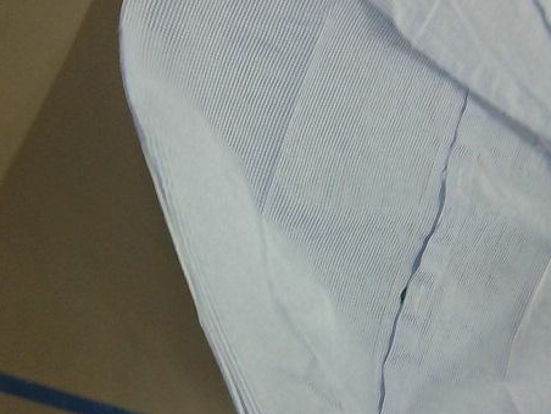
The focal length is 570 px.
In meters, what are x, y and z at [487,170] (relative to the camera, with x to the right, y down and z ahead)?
(0.164, -0.028, 0.449)

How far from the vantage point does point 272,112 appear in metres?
0.363

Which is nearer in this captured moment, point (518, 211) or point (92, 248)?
point (92, 248)

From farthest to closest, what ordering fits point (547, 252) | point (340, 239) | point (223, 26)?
point (547, 252)
point (340, 239)
point (223, 26)

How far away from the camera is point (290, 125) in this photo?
370 millimetres

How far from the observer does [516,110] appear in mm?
461

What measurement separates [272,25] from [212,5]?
4.1cm

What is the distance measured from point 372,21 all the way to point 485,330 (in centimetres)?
25.3

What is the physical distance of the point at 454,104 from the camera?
1.424 ft

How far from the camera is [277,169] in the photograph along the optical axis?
36.6 cm

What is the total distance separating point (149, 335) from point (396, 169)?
0.674ft

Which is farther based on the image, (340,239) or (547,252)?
(547,252)

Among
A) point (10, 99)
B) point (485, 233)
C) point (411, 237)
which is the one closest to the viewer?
point (10, 99)

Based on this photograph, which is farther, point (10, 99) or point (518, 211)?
point (518, 211)

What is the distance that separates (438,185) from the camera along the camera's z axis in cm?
42.7

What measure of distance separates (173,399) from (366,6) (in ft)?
0.958

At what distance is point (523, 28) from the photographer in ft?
1.515

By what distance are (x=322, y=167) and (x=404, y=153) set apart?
0.069 m

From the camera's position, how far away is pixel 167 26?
33.3 centimetres

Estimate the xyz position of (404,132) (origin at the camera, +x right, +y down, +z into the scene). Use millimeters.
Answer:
(92, -53, 413)

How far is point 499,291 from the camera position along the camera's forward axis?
1.506 feet

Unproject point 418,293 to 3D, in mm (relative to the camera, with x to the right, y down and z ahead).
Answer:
(105, 64, 421)

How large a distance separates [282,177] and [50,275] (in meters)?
0.153
